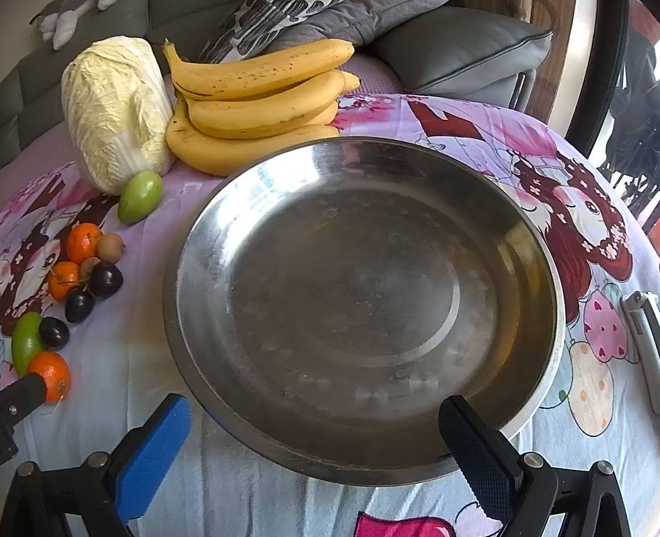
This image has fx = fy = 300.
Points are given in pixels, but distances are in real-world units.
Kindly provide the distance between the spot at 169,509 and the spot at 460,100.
My estimate is 0.589 m.
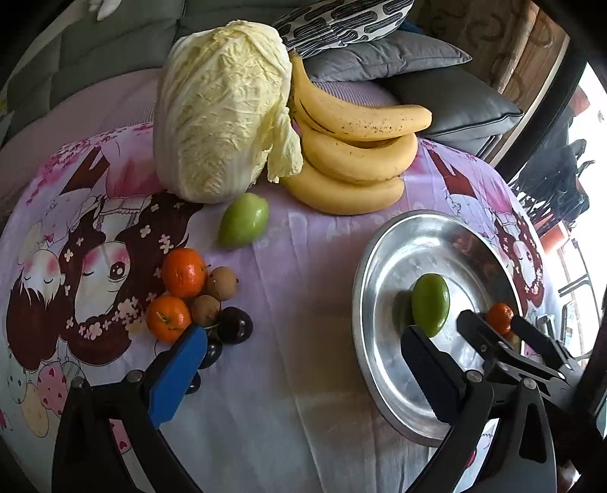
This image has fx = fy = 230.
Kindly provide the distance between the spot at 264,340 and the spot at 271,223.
My estimate is 0.108 m.
